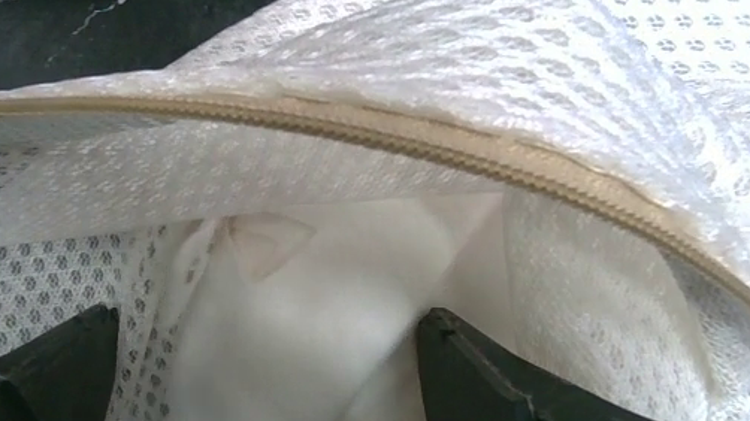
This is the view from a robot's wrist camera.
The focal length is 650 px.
Would you say the bag seen at column 563, row 127 is left or right of the gripper?
Answer:
right
the depth at the tan zipper strip seen at column 519, row 163 in centimeters?
Answer:
about 10.6 cm
Give me the range from the camera to the bag seen at column 563, row 127. Use centimeters.
Answer:
about 11.0 cm
lateral delta fingertips to the tan zipper strip seen at column 519, row 163
Use centimeters.
Answer:
4.4 cm right
